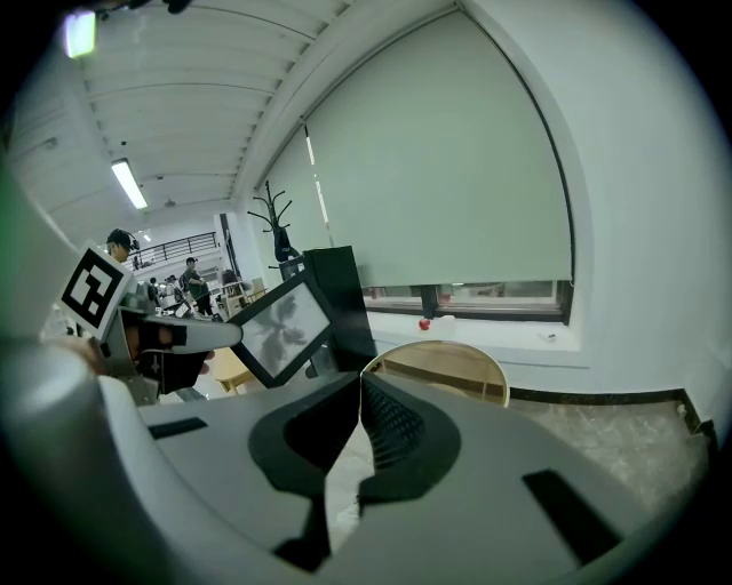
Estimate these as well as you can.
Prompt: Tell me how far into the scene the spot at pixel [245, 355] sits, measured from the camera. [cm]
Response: 18.6 cm.

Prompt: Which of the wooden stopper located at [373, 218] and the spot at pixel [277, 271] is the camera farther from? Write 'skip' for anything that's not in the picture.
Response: skip

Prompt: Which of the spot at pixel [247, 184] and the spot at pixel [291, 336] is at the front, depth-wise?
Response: The spot at pixel [291, 336].

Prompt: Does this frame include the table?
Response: Yes.

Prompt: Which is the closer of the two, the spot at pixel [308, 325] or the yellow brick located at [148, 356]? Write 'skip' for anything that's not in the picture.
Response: skip

